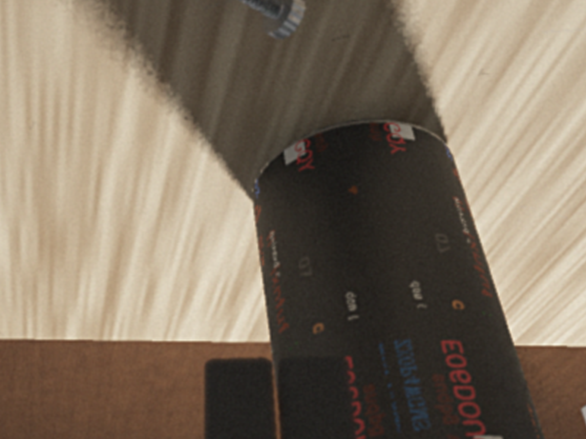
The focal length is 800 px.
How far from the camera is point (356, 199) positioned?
22.0cm

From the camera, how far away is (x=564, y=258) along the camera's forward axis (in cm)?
32.8

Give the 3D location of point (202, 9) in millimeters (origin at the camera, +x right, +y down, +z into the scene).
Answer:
(-23, -53, 198)

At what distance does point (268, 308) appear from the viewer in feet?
0.757

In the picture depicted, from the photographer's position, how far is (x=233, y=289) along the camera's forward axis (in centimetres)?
31.5

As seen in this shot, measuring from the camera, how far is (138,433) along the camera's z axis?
2501mm

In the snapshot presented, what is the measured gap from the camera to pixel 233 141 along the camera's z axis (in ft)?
0.792

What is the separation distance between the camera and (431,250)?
21.2 centimetres

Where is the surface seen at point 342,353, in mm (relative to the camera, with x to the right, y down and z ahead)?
(12, 33, 198)

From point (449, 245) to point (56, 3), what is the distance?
0.388 ft

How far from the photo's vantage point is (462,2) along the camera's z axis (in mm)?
209

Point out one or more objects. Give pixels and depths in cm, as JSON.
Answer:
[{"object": "can", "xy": [412, 353], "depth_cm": 19.4}, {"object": "bolt", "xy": [274, 6], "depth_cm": 19.2}]
